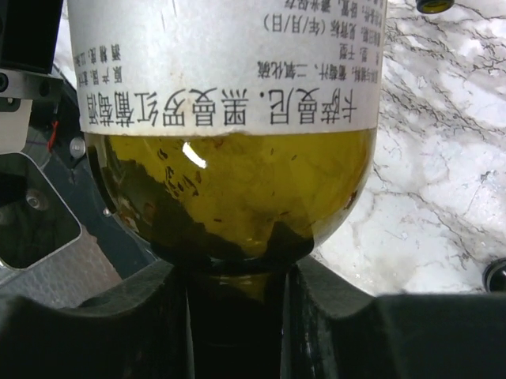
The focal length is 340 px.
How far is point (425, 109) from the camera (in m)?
0.309
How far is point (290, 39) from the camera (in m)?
0.059
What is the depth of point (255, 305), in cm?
9.8
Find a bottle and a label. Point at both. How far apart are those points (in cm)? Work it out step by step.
Bottle: at (229, 86), depth ≈ 6.0 cm
Label: at (196, 67), depth ≈ 5.9 cm
Offset in the image plane ≈ 0.6 cm
Depth offset = 6.0 - 5.9 = 0.1 cm
Total distance = sqrt(offset in the image plane^2 + depth offset^2) = sqrt(0.6^2 + 0.1^2) = 0.6 cm
